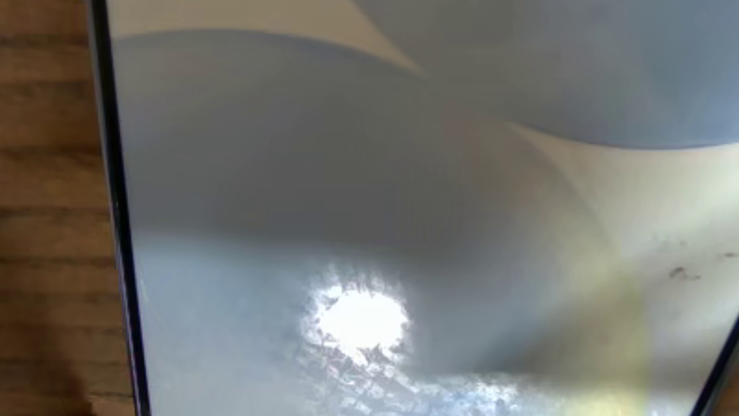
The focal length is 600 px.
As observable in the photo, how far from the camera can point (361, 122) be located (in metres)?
0.06

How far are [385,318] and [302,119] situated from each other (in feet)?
0.09

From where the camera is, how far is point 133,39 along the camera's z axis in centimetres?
6.2

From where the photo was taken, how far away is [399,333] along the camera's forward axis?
0.242ft

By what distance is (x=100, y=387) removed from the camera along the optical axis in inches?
3.46

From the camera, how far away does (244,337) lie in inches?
3.02

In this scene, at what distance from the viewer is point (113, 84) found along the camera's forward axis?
0.06 metres

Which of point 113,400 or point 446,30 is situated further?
point 113,400

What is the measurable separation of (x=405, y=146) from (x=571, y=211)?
0.76 inches

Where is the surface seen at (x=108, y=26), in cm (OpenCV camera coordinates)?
(-2.6, -1.8, 6.1)

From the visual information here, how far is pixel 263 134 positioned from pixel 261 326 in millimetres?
25

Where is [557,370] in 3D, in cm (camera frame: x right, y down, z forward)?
(2.4, 2.1, 7.4)

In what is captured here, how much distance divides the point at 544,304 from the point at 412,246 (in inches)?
0.68

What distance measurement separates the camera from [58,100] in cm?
7.0

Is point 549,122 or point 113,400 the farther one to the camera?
point 113,400

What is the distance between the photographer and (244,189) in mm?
68

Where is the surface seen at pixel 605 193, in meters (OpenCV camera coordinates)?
(0.025, -0.002, 0.063)

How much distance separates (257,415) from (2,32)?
5.6 centimetres

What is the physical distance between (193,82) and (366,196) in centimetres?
2.1

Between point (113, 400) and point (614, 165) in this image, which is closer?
point (614, 165)

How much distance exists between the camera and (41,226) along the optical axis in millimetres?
77
